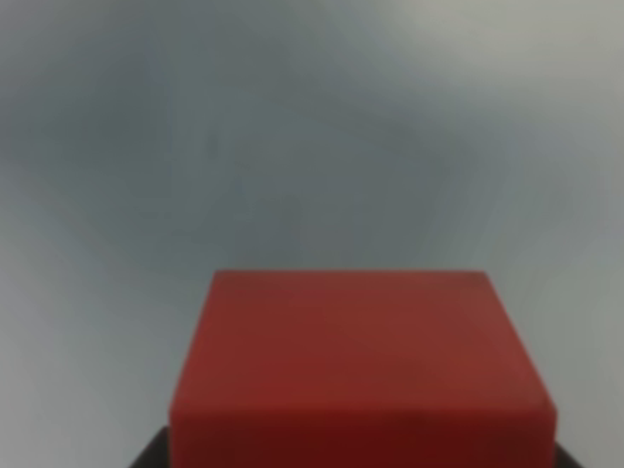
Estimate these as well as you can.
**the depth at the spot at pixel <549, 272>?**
Depth: 20.1 centimetres.

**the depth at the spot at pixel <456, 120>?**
Depth: 19.0 centimetres.

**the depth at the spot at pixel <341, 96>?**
Depth: 18.9 centimetres.

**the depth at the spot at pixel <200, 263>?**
Depth: 20.4 centimetres.

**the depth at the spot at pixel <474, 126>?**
Depth: 19.0 centimetres.

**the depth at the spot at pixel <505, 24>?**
Depth: 18.3 centimetres.

